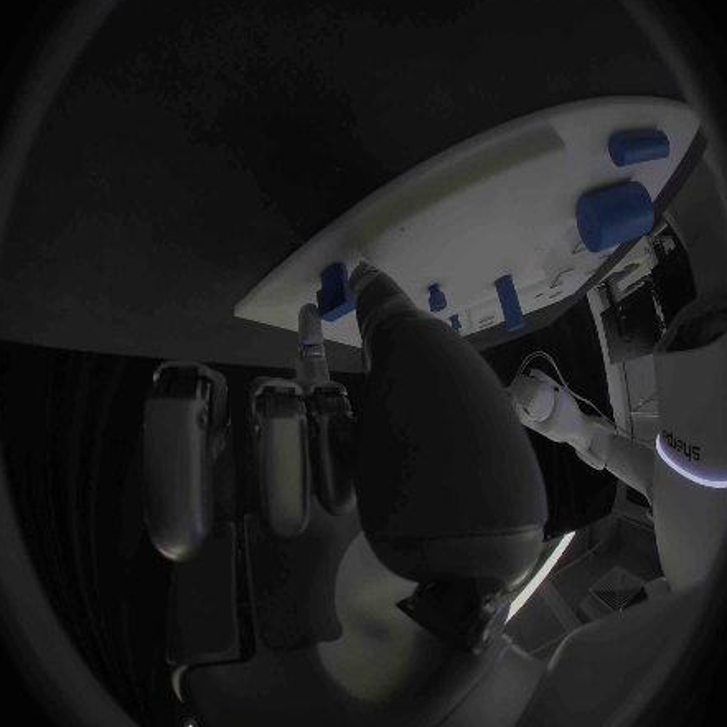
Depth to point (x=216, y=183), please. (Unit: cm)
Close to 7.1 centimeters.

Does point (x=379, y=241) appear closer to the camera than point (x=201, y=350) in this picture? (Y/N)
Y.

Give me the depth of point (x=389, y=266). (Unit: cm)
12.3 centimeters.

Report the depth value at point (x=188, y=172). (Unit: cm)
I'd say 6.0 centimeters.

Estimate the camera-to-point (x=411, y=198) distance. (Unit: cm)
Roughly 9.0 centimeters from the viewpoint.

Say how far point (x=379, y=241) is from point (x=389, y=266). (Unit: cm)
About 2.2 centimeters.

